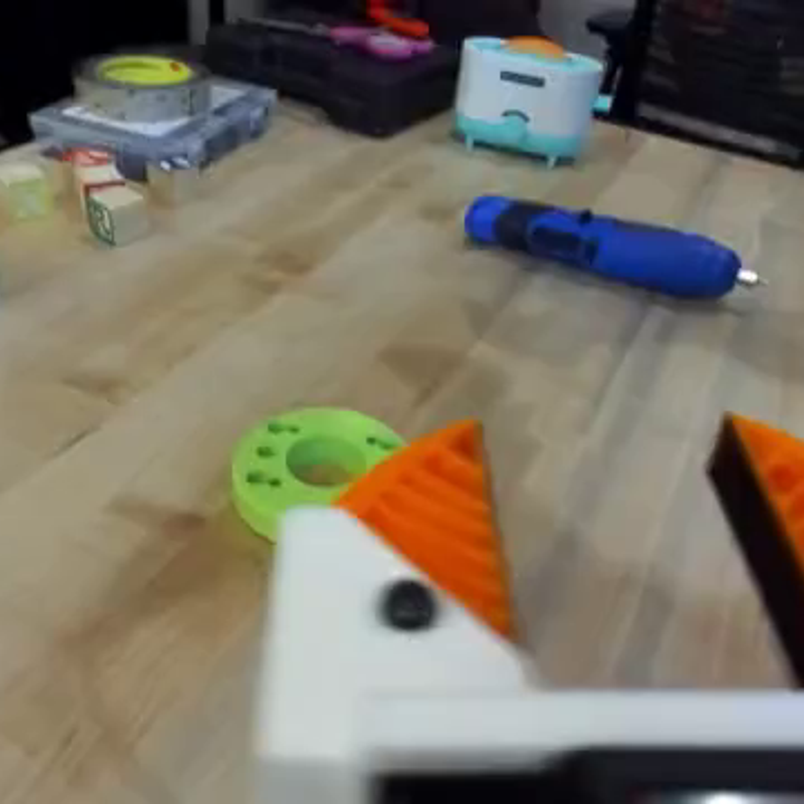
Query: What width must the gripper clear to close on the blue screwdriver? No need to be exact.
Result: 4 cm
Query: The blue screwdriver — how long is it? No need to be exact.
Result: 23 cm
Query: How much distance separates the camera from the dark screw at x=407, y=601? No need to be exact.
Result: 11 cm
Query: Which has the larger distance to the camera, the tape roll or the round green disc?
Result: The tape roll
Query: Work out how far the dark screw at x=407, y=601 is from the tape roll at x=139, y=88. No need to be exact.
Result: 66 cm
